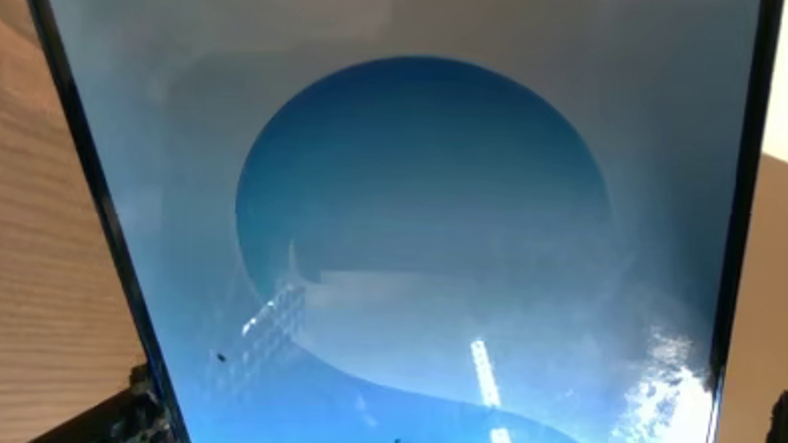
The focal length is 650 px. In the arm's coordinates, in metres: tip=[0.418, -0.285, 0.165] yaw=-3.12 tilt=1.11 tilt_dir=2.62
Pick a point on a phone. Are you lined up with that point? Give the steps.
Phone: pixel (423, 190)
Where the gripper would land if lowered vertically: (479, 419)
Offset right in the picture ≈ 0.009 m (measured parallel to the ground, though from here the point appears left of the landing spot)
Offset up in the picture ≈ 0.037 m
Picture right, in the arm's axes = (cos(yaw), sin(yaw)) = (cos(-3.12), sin(-3.12)) = (-1.000, -0.022)
Picture up, in the arm's axes = (-sin(yaw), cos(yaw)) = (0.022, -1.000)
Move = offset right * picture right + offset up * picture up = 0.009 * (-1.000, -0.022) + 0.037 * (0.022, -1.000) = (-0.008, -0.037) m
Target = tip + move = (0.418, -0.285) + (-0.008, -0.037) = (0.410, -0.322) m
Length of the move = sqrt((-0.008)^2 + (-0.037)^2) = 0.038 m
Lined up (within 0.02 m)? 0.038 >= 0.02, so no
